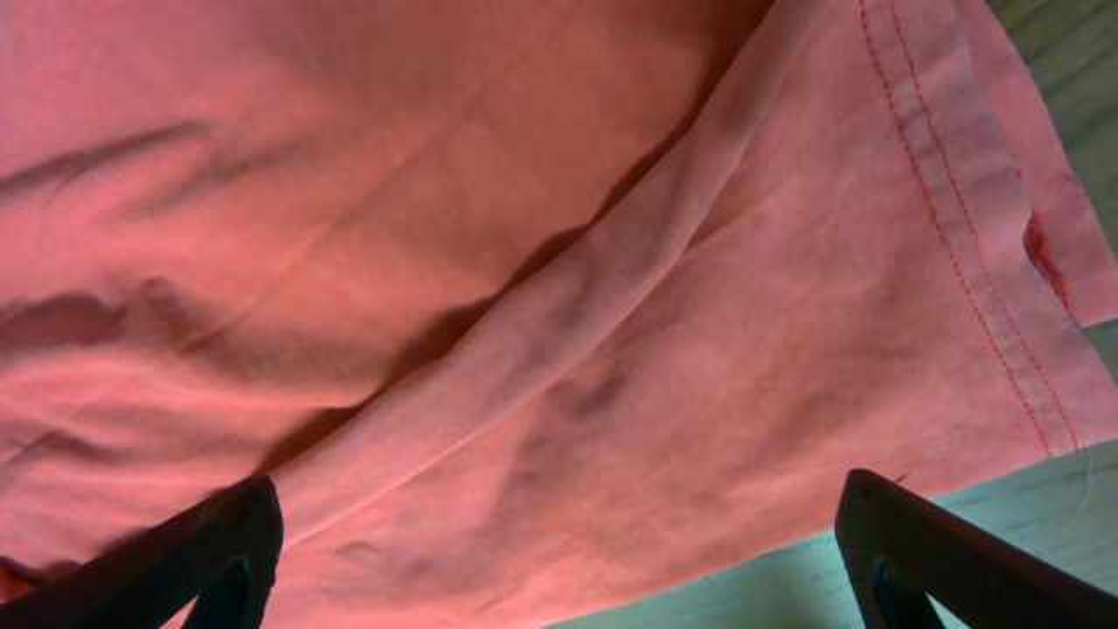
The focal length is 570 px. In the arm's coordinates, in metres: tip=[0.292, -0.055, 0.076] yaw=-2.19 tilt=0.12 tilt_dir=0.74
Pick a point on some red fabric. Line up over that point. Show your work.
Red fabric: at (549, 271)
Going straight down, the gripper lands at: (586, 331)
Error right in the image ≈ -0.012 m
Error up in the image ≈ 0.013 m
Image right, in the arm's axes = (cos(yaw), sin(yaw)) = (cos(-2.19), sin(-2.19)) = (-0.580, -0.814)
Image up, in the arm's axes = (-sin(yaw), cos(yaw)) = (0.814, -0.580)
Move = error right * image right + error up * image up = -0.012 * (-0.580, -0.814) + 0.013 * (0.814, -0.580) = (0.018, 0.002) m
Target = tip + move = (0.292, -0.055) + (0.018, 0.002) = (0.310, -0.053) m
Length of the move = sqrt(0.018^2 + 0.002^2) = 0.018 m
Lined up already (within 0.02 m)? 0.018 < 0.02, so yes
